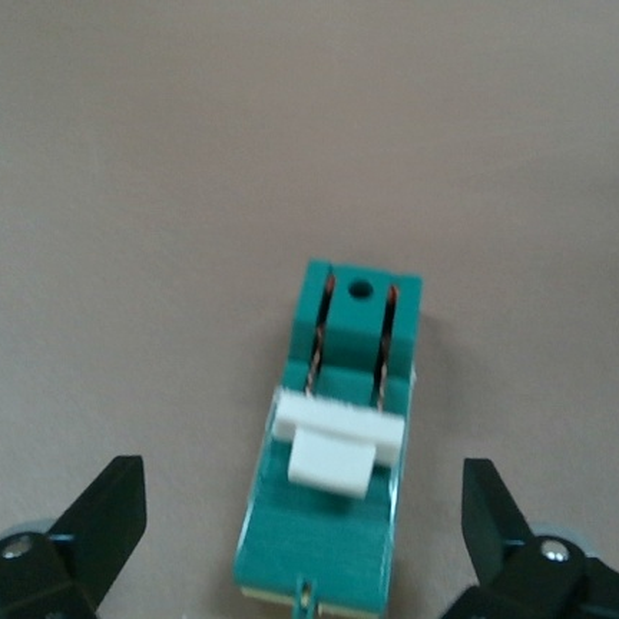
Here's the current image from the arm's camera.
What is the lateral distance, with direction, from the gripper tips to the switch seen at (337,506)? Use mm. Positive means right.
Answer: 10
